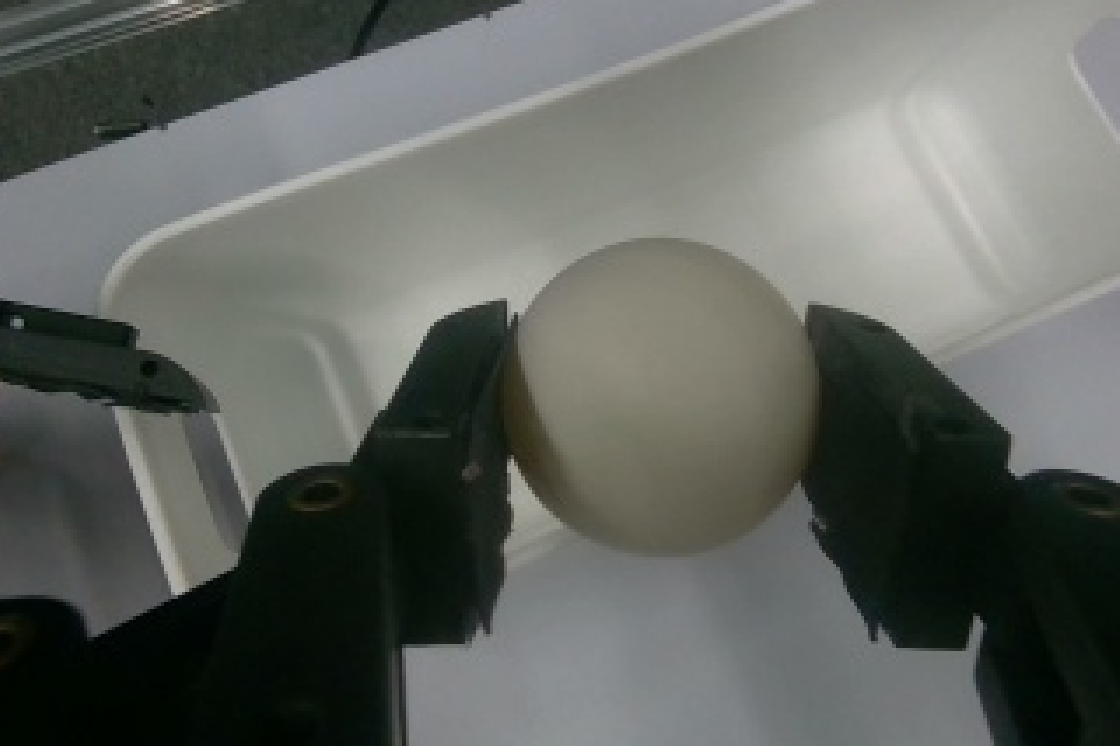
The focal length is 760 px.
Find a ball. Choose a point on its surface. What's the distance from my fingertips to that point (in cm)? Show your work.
Where the fingertips would meet: pixel (640, 369), depth ≈ 11.2 cm
Ball: pixel (659, 369), depth ≈ 9.1 cm
Forward = object depth - fingertip depth = 9.1 - 11.2 = -2.1 cm
Right of the fingertips ≈ 0.1 cm
Down from the fingertips ≈ -0.1 cm
Distance = √(forward² + right² + down²) = √((-2.1)² + 0.1² + (-0.1)²) = 2.1 cm
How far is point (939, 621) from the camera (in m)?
0.080
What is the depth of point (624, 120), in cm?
20.8
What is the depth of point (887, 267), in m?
0.271
